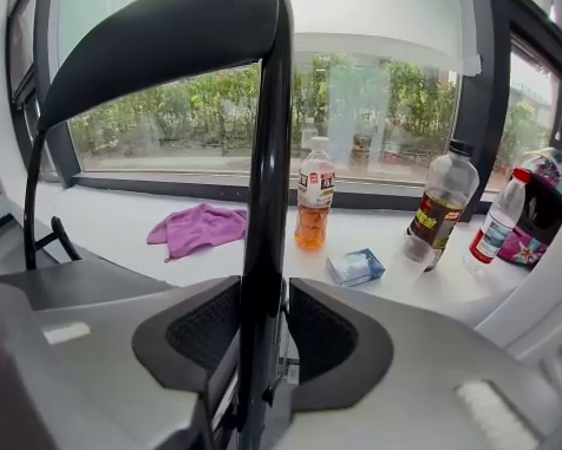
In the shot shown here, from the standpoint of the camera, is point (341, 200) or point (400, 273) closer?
point (400, 273)

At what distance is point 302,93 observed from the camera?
1.242ft

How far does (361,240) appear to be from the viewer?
14.33 inches

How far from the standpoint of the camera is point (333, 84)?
355 mm

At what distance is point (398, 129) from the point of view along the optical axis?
0.401 meters

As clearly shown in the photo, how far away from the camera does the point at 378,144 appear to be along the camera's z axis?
17.11 inches

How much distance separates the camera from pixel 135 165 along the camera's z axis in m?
0.556

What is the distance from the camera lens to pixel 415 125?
387mm

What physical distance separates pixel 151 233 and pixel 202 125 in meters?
0.342

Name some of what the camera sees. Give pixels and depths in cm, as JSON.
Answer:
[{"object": "small box", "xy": [355, 267], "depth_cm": 28.4}, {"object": "frame tube", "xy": [268, 191], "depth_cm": 9.2}]

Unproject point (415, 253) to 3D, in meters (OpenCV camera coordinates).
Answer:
(0.217, 0.052, 0.259)

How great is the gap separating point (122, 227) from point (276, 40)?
0.528 m

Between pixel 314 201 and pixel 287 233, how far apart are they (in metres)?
0.128

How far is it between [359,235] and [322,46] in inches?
17.26

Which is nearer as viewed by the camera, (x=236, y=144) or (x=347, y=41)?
(x=347, y=41)

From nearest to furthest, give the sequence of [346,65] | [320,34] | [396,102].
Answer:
[320,34]
[346,65]
[396,102]

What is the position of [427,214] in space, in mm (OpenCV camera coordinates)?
(231, -9, 241)

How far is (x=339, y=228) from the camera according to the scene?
0.394 m
